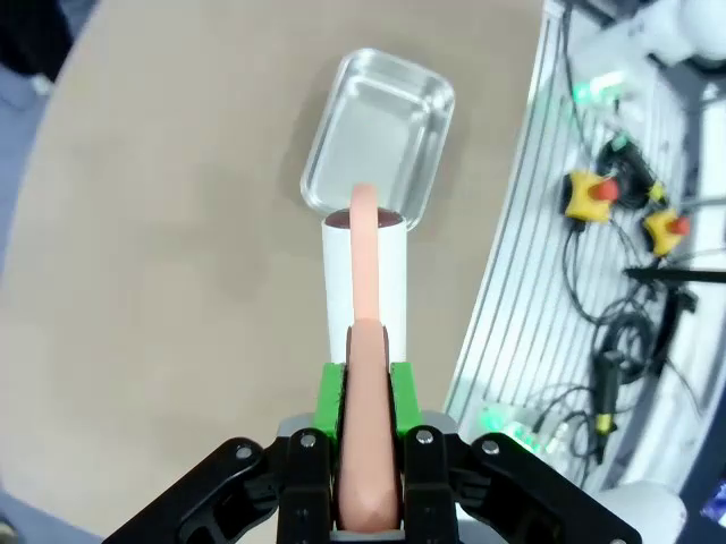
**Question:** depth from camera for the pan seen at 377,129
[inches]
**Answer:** 18.1in

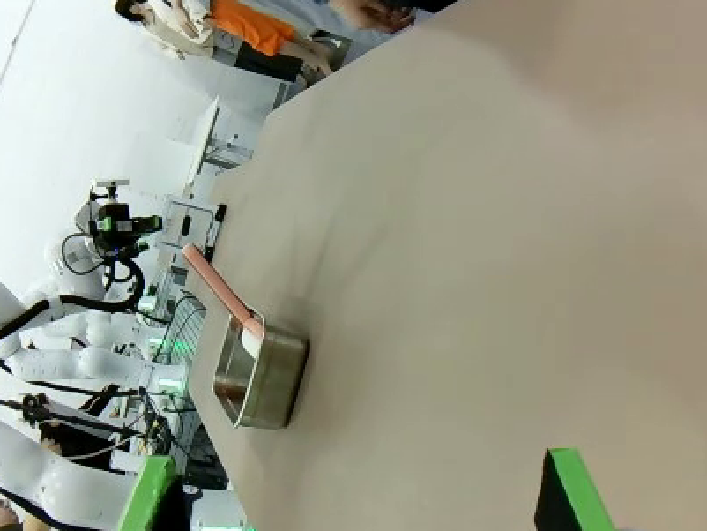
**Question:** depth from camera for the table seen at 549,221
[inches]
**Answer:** 14.8in

